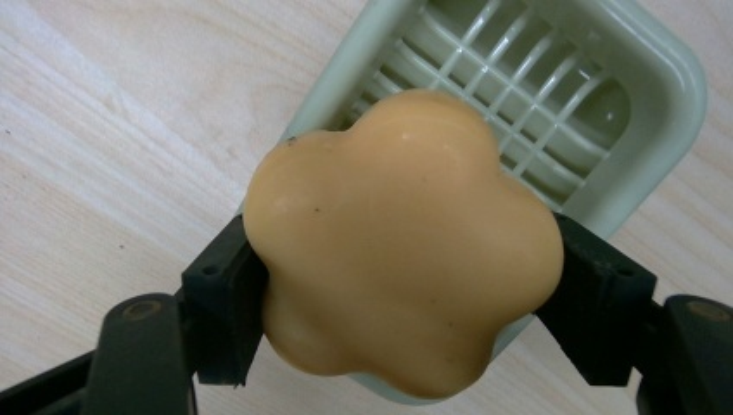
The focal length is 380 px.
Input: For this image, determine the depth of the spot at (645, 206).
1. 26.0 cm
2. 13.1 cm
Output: 2.
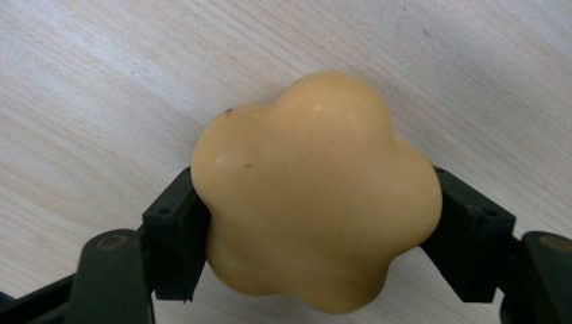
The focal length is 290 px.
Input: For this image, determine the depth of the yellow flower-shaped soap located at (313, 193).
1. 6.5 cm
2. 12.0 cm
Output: 1.
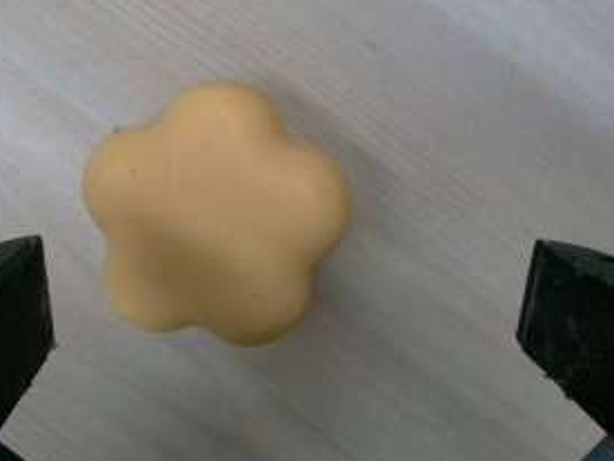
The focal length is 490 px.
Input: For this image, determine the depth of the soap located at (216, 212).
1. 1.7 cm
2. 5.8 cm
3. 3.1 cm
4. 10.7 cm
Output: 4.
